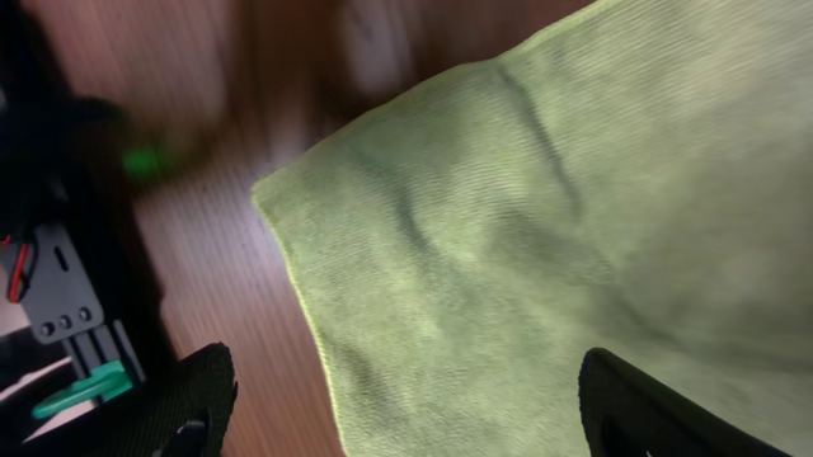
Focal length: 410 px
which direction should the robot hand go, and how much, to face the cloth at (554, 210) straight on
Right: 6.6 cm, then up: 0.2 cm
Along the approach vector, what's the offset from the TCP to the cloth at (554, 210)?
9.7 cm
